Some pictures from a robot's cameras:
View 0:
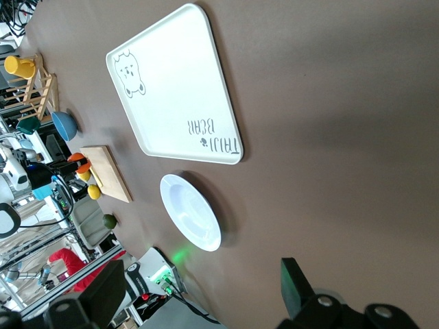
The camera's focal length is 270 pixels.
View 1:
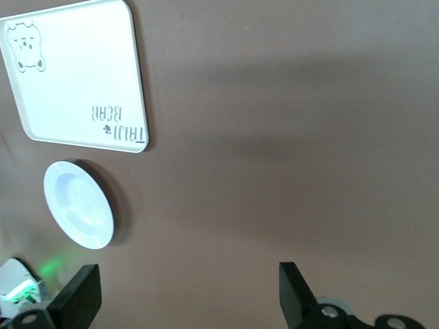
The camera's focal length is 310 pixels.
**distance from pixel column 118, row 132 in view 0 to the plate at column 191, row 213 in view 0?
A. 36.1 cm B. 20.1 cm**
A

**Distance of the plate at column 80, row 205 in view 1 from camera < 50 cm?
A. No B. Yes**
A

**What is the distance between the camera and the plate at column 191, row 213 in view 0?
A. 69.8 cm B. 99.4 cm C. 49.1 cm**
A

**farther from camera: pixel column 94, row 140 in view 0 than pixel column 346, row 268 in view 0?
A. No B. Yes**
B

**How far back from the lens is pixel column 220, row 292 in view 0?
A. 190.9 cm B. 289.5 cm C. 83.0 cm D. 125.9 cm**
C

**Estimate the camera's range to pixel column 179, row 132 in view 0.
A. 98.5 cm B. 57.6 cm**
B

